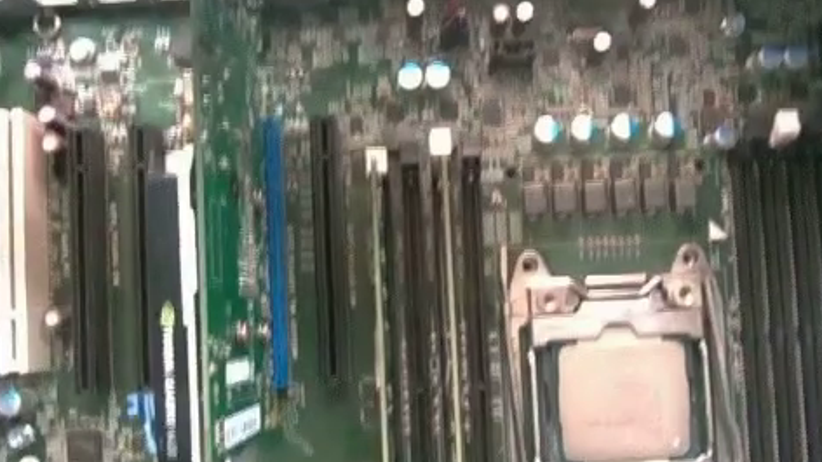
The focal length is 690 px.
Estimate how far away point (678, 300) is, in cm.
23.3
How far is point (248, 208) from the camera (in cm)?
20.4
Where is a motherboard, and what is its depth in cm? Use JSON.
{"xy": [312, 293], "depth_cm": 23.8}
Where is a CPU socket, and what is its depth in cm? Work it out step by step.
Position in the image: (622, 433)
Edges: (511, 402), (726, 397)
Apparent size = √((726 − 511)² + (402 − 397)²) = 215 px
True size ≈ 7.4 cm
Distance = focal length × true size / apparent size = 690 × 7.4 / 215 = 23.7 cm
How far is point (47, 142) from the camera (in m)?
0.23
